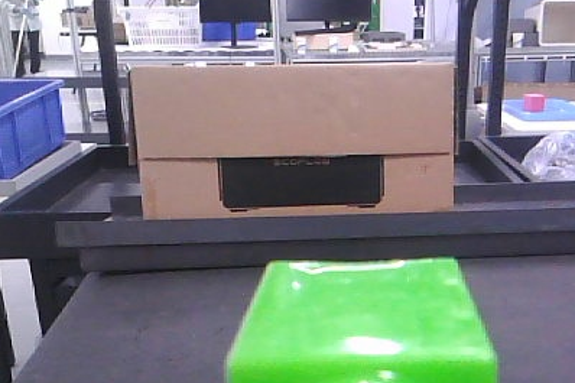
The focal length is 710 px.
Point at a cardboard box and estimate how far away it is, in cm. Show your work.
Location: (260, 140)
Opposite edges: (137, 143), (452, 139)
Span in pixels = √((452 - 137)² + (143 - 139)²) = 315 px
Real span ≈ 43.3 cm
Distance = focal length × real span / span in pixels = 710 × 43.3 / 315 = 97.6 cm
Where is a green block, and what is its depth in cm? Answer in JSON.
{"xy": [363, 362], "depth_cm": 8.7}
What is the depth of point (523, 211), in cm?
102.3
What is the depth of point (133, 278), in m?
0.99
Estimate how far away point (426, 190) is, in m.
1.03
